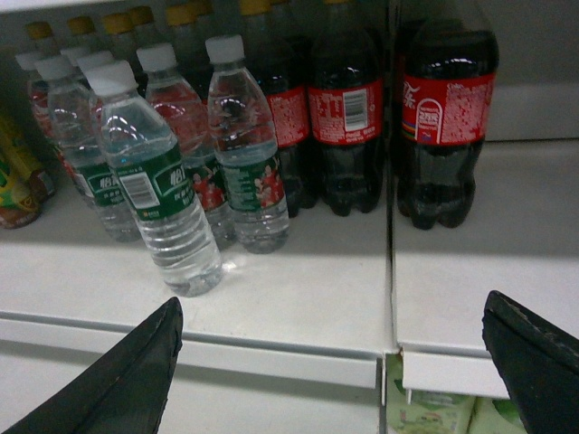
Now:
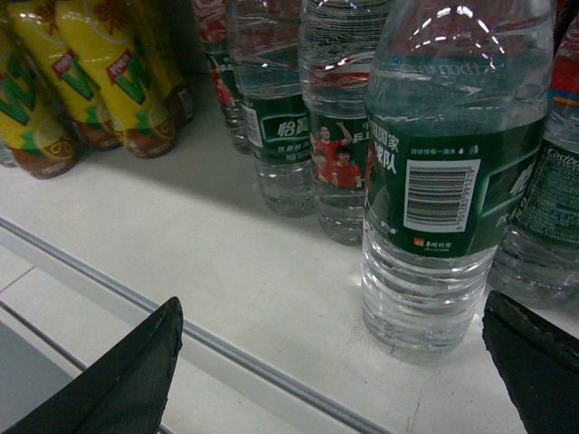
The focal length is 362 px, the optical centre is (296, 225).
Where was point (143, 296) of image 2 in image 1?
[19, 313]
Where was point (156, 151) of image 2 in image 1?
[22, 221]
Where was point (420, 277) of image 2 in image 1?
[159, 234]
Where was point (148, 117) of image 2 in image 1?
[12, 195]
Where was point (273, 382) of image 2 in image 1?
[114, 332]
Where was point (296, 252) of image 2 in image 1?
[131, 261]
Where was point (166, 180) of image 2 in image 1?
[33, 239]
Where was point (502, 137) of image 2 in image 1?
[152, 164]
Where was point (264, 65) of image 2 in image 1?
[81, 148]
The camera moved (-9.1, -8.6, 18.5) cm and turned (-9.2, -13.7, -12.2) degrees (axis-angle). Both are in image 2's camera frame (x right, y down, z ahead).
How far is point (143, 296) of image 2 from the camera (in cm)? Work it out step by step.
Match in image 1: (19, 313)
Lens distortion: small
With the camera's turn undone = (19, 313) rotated by (9.2, 13.7, 12.2) degrees = (135, 203)
Parallax in y = 203 − 296 = -93 px
Pixels from centre = 203 − 225 = -22 px
Depth = (focal length × move down − pixels from centre × move ahead) / parallax = (362 × (-8.6) − (-22) × 18.5) / (-93) = (-3113.2 − (-407)) / (-93) = -2706.2 / (-93) = 29.1 cm
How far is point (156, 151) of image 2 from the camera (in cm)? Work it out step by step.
Match in image 1: (22, 221)
Lens distortion: small
With the camera's turn undone = (22, 221) rotated by (9.2, 13.7, 12.2) degrees = (146, 123)
Parallax in y = 123 − 151 = -28 px
Pixels from centre = 123 − 225 = -102 px
Depth = (focal length × move down − pixels from centre × move ahead) / parallax = (362 × (-8.6) − (-102) × 18.5) / (-28) = (-3113.2 − (-1887)) / (-28) = -1226.2 / (-28) = 43.8 cm
